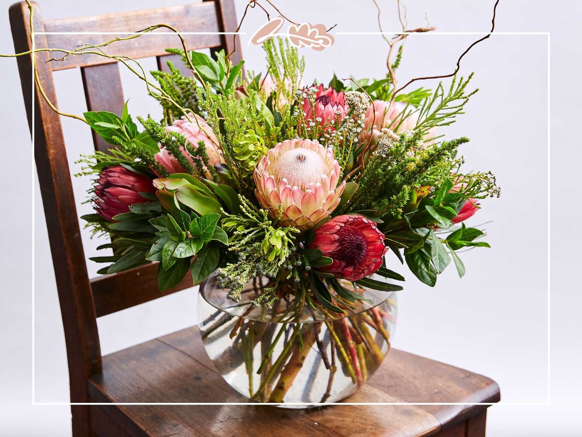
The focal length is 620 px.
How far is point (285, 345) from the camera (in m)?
0.73
